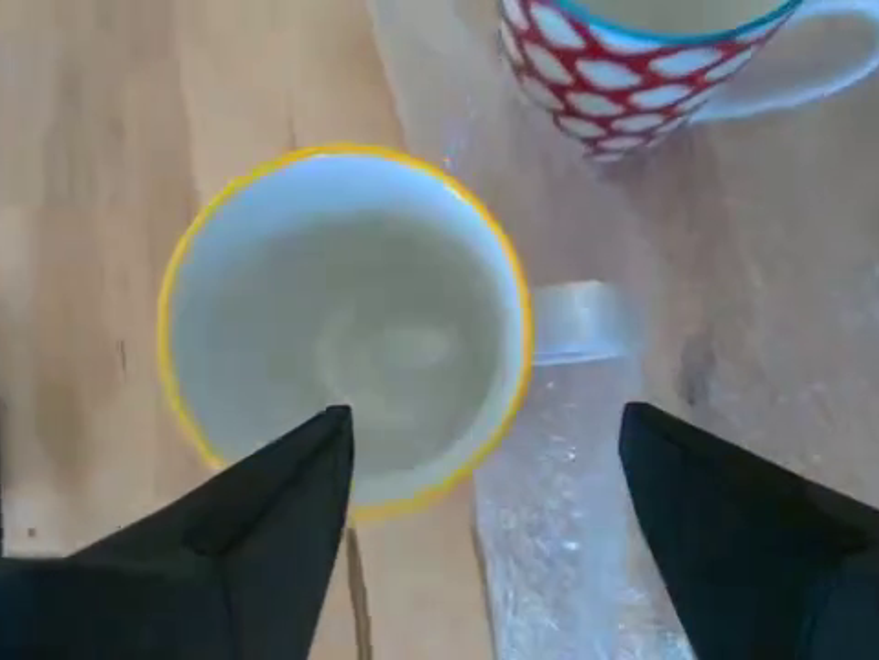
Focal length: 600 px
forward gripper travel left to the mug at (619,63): 69 mm
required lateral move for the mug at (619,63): Right
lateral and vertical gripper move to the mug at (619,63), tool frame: Right by 34 mm, up by 67 mm
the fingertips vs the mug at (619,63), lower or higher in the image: Lower
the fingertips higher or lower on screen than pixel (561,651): Higher
